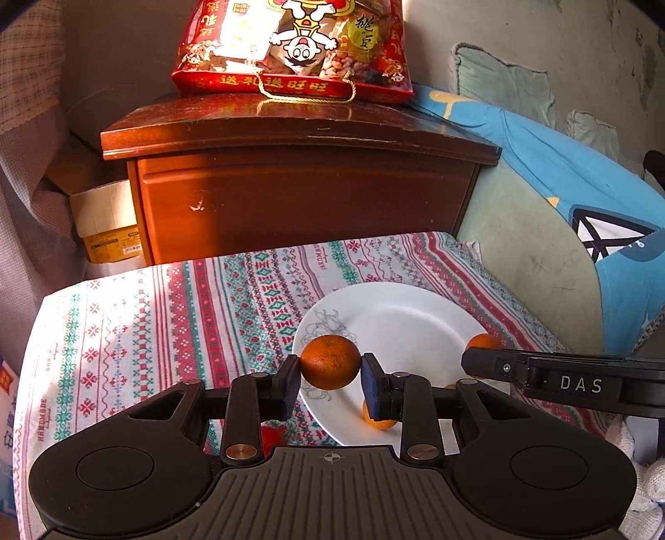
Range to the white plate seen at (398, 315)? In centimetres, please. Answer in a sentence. It's about 31.7 cm away.
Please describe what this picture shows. A black gripper holds a small orange fruit over a white plate on a patterned cloth, with a red-brown wooden cabinet and a red snack bag behind it.
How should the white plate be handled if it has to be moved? Take the fruit off first, then grip the plate firmly by its rim and keep it level.
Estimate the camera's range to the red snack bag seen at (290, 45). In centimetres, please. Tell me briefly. Looks like 35.9 cm.
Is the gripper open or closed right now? Closed around a small fruit
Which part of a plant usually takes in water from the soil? The roots
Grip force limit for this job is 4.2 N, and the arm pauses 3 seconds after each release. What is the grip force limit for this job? 4.2 N
